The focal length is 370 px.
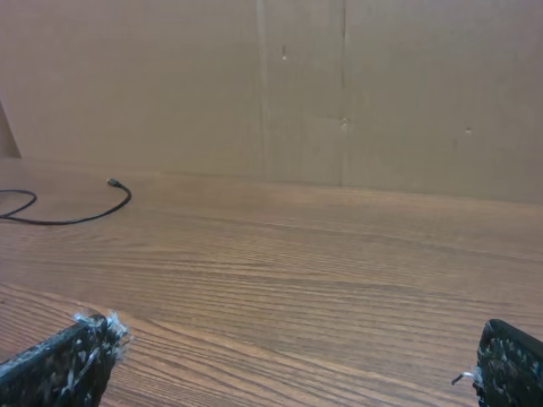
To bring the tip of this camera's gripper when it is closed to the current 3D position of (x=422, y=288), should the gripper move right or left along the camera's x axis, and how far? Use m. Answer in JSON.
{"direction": "right", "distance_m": 0.151}

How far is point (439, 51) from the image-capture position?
1.621ft

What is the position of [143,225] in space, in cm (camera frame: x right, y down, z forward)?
(-19.2, 3.3, 57.3)

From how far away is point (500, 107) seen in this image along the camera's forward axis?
48.6 centimetres

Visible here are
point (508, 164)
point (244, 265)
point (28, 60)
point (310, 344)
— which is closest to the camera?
point (310, 344)

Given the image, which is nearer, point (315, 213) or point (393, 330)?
point (393, 330)

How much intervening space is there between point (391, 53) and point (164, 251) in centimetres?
42.5

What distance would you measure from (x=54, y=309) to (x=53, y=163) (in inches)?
24.60

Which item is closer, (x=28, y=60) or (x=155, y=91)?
(x=155, y=91)

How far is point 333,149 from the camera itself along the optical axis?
0.616m

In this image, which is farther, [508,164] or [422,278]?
[508,164]

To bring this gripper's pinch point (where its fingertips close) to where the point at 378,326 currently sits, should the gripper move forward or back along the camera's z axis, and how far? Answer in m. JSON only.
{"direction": "forward", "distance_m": 0.241}

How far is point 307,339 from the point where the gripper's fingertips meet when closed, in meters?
0.255

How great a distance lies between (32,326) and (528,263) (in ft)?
1.747

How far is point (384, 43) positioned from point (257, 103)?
0.762ft

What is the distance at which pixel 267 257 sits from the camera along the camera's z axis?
0.461m

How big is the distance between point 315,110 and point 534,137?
326 mm

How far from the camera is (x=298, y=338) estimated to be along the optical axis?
0.335m

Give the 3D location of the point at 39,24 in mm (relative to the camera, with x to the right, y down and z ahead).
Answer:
(-473, -367, 785)

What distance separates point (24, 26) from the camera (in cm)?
80.5

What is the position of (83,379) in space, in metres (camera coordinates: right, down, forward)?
(-0.041, 0.038, 0.083)

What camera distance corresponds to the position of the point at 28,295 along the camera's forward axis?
43.8 centimetres

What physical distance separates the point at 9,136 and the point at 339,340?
3.290ft

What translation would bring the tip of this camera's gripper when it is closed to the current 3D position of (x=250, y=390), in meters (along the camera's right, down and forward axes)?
(-0.024, 0.113, 0.197)

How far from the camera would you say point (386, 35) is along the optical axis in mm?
516

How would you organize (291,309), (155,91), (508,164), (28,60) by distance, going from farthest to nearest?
(28,60), (155,91), (508,164), (291,309)

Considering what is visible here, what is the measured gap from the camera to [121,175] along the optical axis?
79.4 centimetres
